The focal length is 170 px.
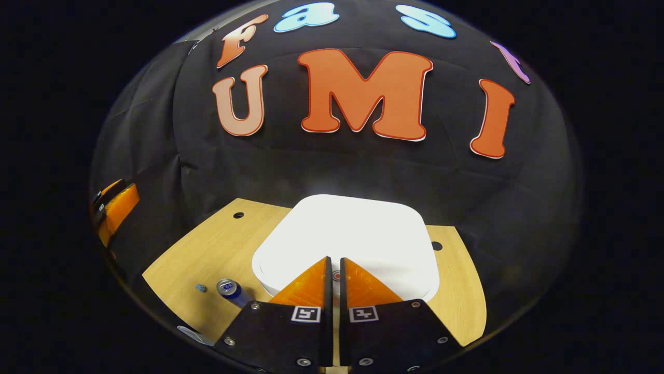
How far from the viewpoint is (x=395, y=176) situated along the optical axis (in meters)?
0.49

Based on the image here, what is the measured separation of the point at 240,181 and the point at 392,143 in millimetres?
637

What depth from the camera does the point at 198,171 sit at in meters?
0.60

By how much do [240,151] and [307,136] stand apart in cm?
30.4

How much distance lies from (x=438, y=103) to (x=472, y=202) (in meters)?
0.41

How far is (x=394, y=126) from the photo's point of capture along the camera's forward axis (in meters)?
0.40

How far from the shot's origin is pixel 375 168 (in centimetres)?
49.4

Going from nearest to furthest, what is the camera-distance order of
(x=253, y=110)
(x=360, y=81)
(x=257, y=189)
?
(x=360, y=81)
(x=253, y=110)
(x=257, y=189)

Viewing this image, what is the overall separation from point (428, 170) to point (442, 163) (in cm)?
5.1

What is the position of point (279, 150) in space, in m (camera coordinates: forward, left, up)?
(0.542, 0.188, 0.162)

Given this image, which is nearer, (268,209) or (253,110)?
(253,110)

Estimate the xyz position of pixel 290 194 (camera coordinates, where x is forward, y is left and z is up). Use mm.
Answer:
(639, 170, -14)

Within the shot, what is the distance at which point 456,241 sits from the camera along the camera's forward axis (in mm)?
468

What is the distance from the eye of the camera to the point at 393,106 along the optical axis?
0.37 m

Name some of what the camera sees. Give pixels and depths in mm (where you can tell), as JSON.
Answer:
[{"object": "white garbage bin", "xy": [347, 228]}, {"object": "pop can", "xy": [228, 288]}, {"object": "desk", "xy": [207, 249], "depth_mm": 427}]

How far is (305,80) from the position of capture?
388mm

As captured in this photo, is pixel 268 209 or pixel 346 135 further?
pixel 268 209

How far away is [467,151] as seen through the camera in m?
0.36
